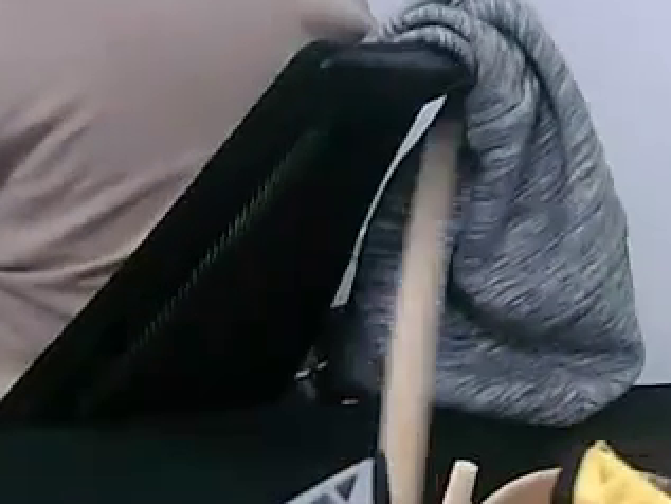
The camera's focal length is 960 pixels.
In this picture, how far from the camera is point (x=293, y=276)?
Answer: 50.7 centimeters.
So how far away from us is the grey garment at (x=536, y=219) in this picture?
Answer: 53.0 centimeters.
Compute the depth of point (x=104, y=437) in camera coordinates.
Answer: 45.5 centimeters.
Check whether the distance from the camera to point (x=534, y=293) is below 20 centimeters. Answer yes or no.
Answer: No.
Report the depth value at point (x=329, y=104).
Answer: 43.7 centimeters.
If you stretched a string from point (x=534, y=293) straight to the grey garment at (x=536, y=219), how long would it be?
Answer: 4.2 centimeters.
